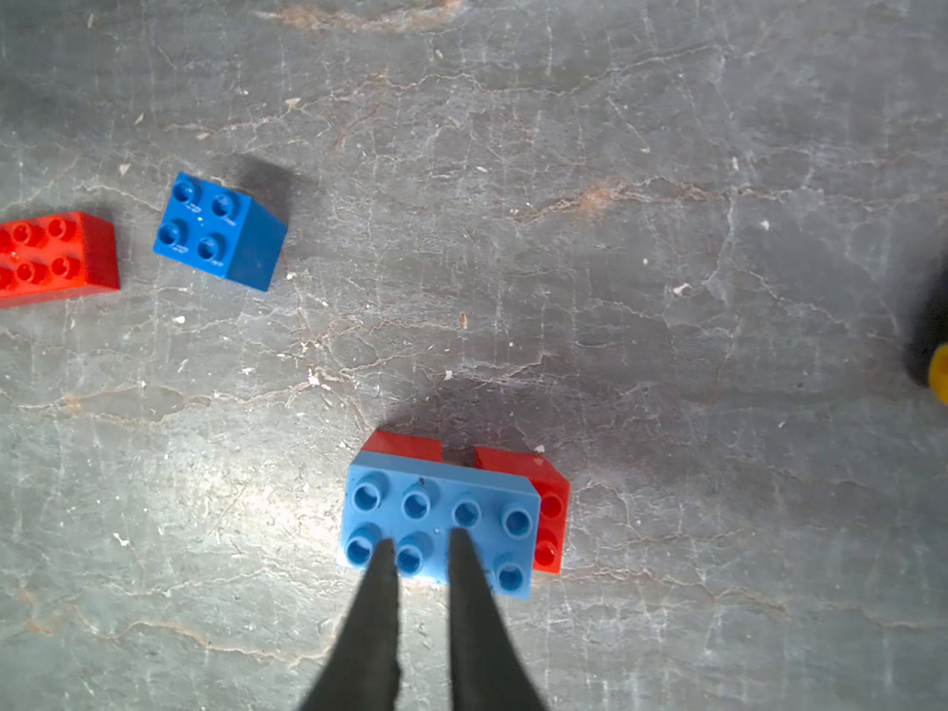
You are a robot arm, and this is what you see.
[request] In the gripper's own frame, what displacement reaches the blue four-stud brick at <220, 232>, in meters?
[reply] 0.080 meters left, then 0.054 meters up, then 0.096 meters forward
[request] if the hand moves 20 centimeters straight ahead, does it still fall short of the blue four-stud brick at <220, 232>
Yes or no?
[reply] no
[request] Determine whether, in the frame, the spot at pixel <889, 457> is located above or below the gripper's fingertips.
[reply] above
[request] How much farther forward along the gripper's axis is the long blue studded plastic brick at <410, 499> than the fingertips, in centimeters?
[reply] approx. 3.3 centimeters
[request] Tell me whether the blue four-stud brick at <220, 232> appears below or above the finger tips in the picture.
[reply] above
